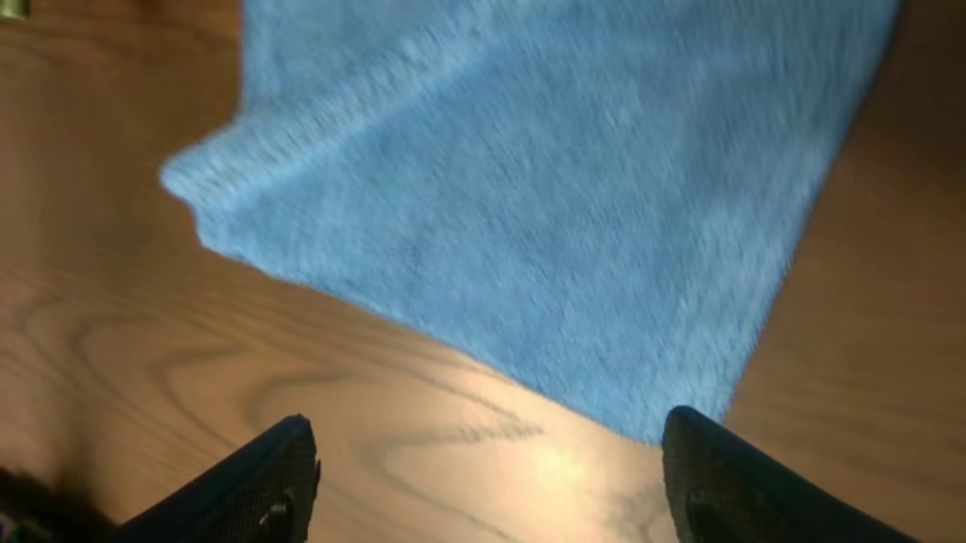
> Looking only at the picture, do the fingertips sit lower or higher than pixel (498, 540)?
higher
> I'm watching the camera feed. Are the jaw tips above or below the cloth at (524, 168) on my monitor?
below
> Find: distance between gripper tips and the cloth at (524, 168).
141 millimetres
